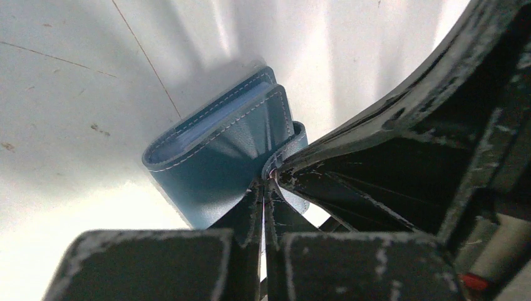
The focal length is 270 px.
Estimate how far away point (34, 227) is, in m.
0.102
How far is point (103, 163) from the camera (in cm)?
10.9
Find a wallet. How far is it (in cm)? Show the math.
Location: (223, 147)
Edge pixels: (167, 194), (287, 104)
Size in pixels = sqrt((287 - 167)**2 + (194 - 104)**2) = 150 px
Physical size ~ 7.2 cm
Distance = focal length * physical size / size in pixels = 270 * 7.2 / 150 = 13.0 cm
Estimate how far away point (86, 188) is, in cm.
10.9
